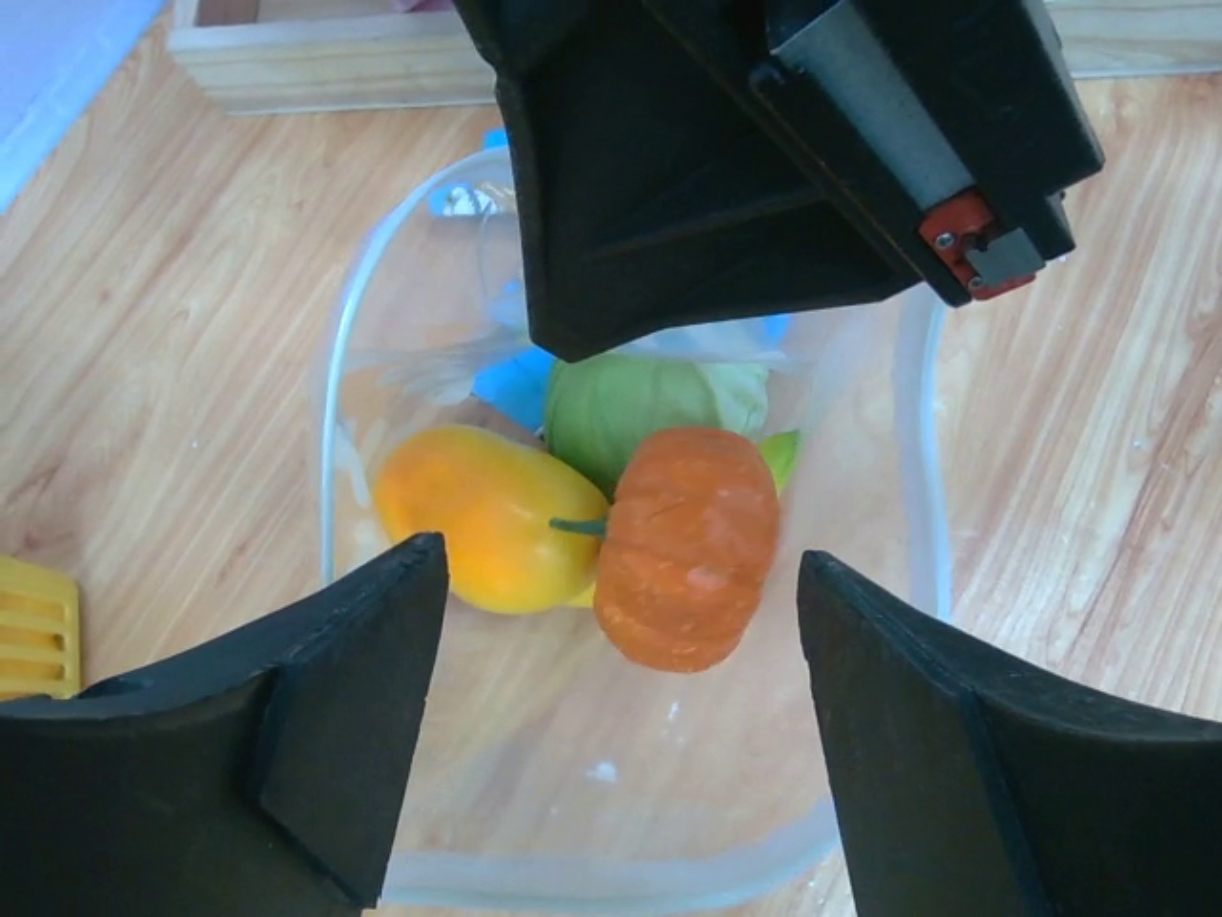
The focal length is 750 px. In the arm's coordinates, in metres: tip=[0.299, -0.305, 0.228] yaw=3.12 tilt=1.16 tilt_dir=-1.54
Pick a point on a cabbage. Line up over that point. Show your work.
Cabbage: at (613, 400)
Spot straight below the gripper: (655, 599)
Gap right in the image ≈ -0.021 m
Gap up in the image ≈ 0.080 m
Image right, in the arm's axes = (cos(yaw), sin(yaw)) = (cos(3.12), sin(3.12)) = (-1.000, 0.022)
Image up, in the arm's axes = (-sin(yaw), cos(yaw)) = (-0.022, -1.000)
Move = gap right × image right + gap up × image up = -0.021 × (-1.000, 0.022) + 0.080 × (-0.022, -1.000) = (0.019, -0.080) m
Target = tip + move = (0.299, -0.305) + (0.019, -0.080) = (0.318, -0.385) m
Distance to move = √(0.019² + (-0.080)²) = 0.082 m
Lined up before moving (within 0.02 m)? 0.082 ≥ 0.02, so no
